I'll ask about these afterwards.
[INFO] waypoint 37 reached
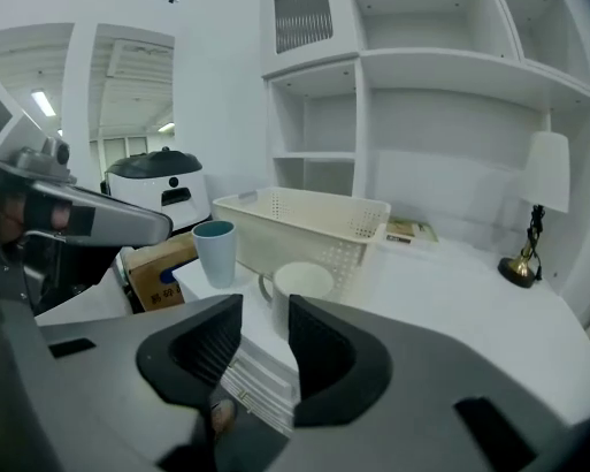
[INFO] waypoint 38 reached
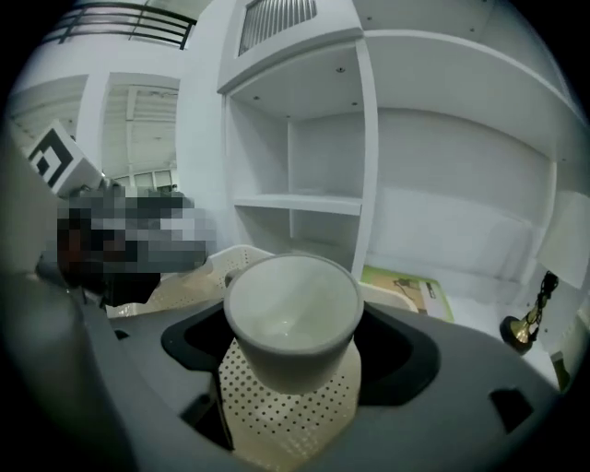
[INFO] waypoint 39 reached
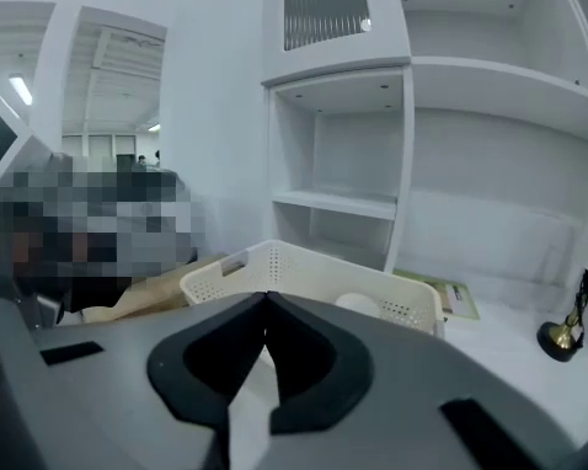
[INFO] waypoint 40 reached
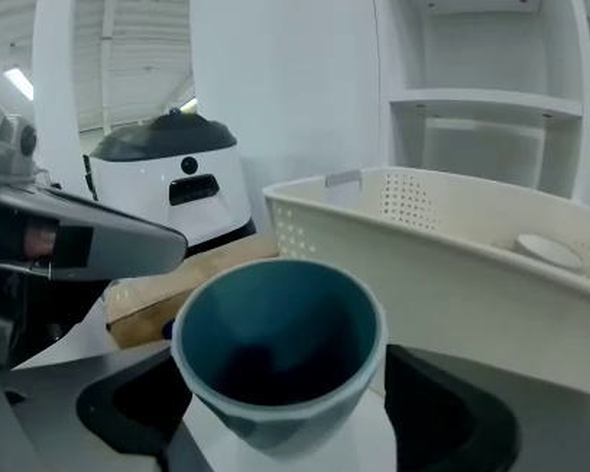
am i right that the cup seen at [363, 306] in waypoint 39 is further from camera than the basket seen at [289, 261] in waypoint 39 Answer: no
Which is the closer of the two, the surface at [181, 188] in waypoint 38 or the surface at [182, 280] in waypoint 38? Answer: Going with the surface at [182, 280] in waypoint 38.
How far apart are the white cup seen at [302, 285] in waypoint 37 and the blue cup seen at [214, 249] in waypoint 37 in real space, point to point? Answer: About 156 mm.
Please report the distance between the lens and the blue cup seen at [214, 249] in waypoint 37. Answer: Around 270 mm.
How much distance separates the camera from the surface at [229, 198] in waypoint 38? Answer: The camera is 288 mm from the surface at [229, 198] in waypoint 38.
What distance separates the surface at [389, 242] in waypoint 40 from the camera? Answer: It's about 100 mm away.
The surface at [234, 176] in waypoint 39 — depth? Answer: Depth: 798 mm.
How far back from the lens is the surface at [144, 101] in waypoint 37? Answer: Approximately 2191 mm.
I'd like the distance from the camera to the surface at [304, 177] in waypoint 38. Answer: 430 mm or so.
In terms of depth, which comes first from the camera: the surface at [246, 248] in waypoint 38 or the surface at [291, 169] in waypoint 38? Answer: The surface at [246, 248] in waypoint 38.
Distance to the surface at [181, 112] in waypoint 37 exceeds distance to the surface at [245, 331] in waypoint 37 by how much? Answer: Just about 813 mm.
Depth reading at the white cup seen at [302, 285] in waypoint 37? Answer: Depth: 217 mm.
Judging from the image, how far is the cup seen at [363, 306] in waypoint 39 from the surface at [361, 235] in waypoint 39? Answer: Close to 303 mm.
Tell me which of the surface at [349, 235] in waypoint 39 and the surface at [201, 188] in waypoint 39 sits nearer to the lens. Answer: The closer one is the surface at [349, 235] in waypoint 39.
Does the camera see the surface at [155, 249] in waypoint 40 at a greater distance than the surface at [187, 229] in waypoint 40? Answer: no
